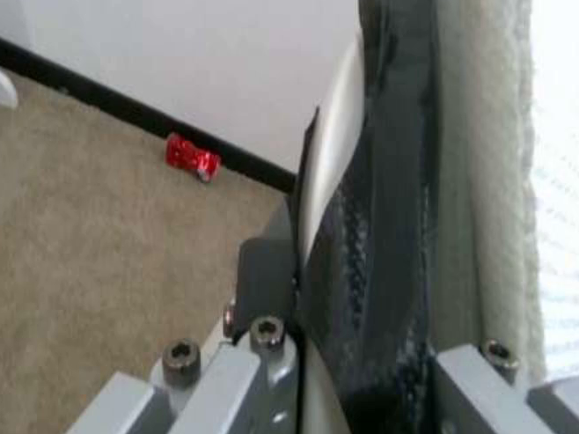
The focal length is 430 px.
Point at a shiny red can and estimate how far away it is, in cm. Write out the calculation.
Location: (194, 157)
Edges: (166, 146), (216, 171)
Apparent size = √((216 - 166)² + (171 - 146)²) = 56 px
Actual size ≈ 13.0 cm
Distance from the camera = focal length · actual size / apparent size = 430 · 13.0 / 56 = 99.8 cm
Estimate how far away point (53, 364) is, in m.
0.675
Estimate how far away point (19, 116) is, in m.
0.949
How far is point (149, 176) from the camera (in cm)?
101.0
